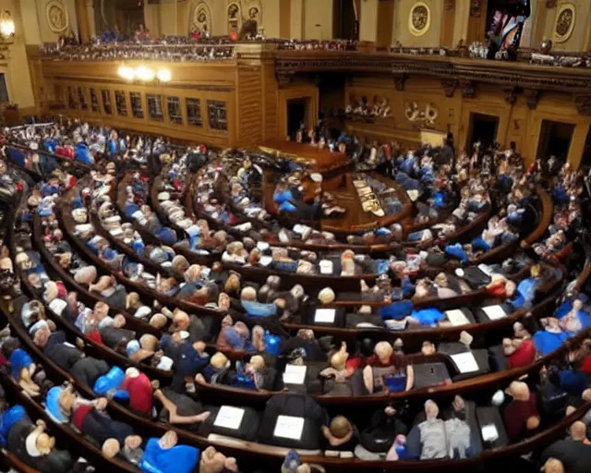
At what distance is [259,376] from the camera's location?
5250mm

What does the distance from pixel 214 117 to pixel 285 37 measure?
17.2 ft

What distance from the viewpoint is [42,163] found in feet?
46.4

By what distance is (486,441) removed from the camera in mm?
4602

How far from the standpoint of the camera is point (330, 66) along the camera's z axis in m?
16.1

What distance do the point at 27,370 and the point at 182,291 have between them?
6.70 feet

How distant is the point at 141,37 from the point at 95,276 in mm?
15624

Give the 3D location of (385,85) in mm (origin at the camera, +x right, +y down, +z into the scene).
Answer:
(2948, -4944, 16844)

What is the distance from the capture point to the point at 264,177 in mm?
13109

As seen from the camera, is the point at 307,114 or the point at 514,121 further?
the point at 307,114

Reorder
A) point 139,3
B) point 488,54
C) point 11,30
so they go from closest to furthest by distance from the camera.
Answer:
point 488,54 → point 11,30 → point 139,3

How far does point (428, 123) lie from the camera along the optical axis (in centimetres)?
1599

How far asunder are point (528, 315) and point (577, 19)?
10.1 m

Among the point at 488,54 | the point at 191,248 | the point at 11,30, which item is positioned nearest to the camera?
the point at 191,248

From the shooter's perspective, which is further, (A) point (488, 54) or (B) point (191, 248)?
(A) point (488, 54)

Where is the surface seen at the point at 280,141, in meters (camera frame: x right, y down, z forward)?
(-0.46, -2.87, 15.58)

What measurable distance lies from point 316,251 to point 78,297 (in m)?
3.66

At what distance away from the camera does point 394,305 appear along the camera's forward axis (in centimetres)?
630

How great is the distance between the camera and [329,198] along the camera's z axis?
12.6 m

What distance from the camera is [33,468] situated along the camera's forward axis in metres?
4.54

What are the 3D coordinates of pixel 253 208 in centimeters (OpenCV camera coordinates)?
(-87, -58, 1059)

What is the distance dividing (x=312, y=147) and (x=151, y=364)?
1033 cm

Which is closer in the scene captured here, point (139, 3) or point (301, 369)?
point (301, 369)
